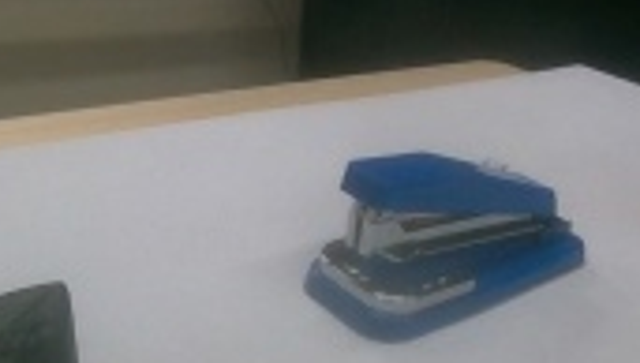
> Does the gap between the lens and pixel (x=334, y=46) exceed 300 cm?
No
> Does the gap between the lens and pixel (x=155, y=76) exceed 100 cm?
Yes
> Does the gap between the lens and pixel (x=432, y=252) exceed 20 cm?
Yes
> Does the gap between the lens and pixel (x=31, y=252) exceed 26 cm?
Yes
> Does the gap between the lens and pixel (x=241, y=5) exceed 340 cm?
No
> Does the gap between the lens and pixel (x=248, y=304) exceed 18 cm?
Yes
